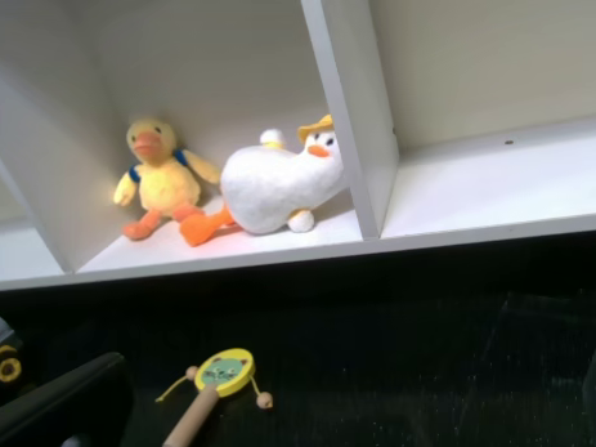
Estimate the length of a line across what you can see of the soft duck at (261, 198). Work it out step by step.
Physical span ~ 7.3 cm
Opposite edges: (249, 147), (270, 231)
Span in pixels = sqrt((270 - 249)**2 + (231 - 147)**2) = 87 px
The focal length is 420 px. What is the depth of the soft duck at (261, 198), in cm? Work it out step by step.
Depth = focal length * physical span / span in pixels = 420 * 7.3 / 87 = 35.2 cm
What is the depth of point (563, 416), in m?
0.253
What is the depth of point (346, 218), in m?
0.358
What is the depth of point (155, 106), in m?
0.481
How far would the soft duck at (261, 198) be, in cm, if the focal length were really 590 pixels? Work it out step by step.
Depth = focal length * physical span / span in pixels = 590 * 7.3 / 87 = 49.5 cm
